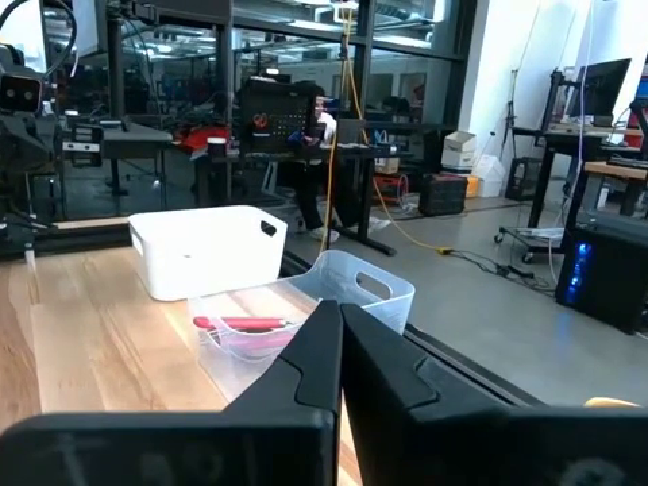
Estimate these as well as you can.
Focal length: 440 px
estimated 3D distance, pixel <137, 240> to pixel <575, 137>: 11.0 feet
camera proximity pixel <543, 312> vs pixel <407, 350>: Pixel <407, 350>
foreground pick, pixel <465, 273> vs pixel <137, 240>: Pixel <137, 240>
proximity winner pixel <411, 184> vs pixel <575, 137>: Pixel <575, 137>
